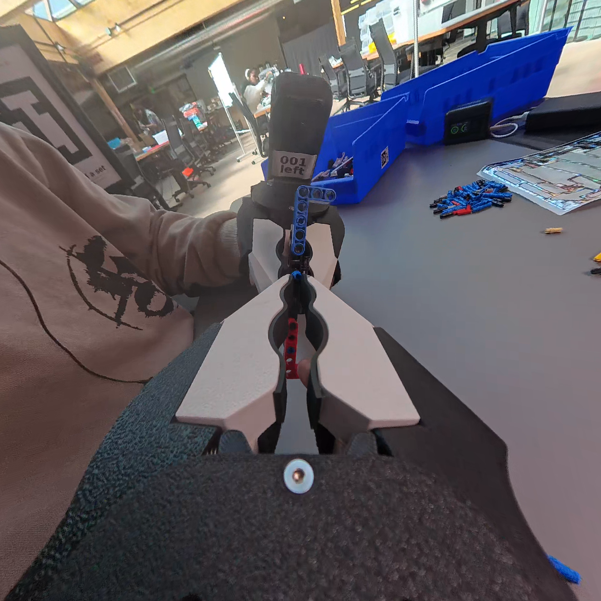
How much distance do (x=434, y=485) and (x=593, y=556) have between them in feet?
0.51

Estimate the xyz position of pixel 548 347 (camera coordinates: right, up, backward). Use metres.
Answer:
(0.184, -0.035, -0.186)

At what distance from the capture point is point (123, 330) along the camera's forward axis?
0.27 meters

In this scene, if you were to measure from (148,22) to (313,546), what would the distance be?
7.51 meters

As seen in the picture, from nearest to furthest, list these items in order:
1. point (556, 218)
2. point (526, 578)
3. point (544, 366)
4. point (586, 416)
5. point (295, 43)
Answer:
point (526, 578) → point (586, 416) → point (544, 366) → point (556, 218) → point (295, 43)

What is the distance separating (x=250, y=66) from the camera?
4951 mm

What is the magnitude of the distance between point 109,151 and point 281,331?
0.82 meters

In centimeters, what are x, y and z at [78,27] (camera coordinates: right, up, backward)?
(-400.9, 494.3, -455.8)

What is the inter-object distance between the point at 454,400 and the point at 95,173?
2.782 ft

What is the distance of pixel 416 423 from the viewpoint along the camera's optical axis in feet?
0.21

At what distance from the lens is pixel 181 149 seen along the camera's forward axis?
13.482 ft

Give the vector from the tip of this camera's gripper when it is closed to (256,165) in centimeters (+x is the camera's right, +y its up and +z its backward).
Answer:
(-76.7, 232.4, -421.2)

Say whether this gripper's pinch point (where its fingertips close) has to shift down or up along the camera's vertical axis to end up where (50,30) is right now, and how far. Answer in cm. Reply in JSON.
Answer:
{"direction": "up", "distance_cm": 468.1}

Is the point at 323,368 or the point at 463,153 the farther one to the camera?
the point at 463,153

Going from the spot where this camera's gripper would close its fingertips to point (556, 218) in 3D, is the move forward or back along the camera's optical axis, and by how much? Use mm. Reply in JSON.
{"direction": "forward", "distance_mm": 123}

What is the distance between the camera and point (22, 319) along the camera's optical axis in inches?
7.81

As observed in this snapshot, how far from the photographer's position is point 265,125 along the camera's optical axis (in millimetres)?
2750

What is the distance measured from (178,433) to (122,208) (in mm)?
397

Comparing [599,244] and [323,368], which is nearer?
[323,368]

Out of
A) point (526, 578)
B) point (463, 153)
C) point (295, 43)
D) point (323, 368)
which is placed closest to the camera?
point (526, 578)

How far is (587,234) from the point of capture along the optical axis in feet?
0.81

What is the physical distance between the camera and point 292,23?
4772 millimetres

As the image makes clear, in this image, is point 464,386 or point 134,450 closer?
point 134,450

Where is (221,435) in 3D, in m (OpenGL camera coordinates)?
(-0.019, -0.033, -0.061)

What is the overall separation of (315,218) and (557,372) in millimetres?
212

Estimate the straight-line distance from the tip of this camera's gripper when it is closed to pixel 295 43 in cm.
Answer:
681.9

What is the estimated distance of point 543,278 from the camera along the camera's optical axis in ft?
0.75
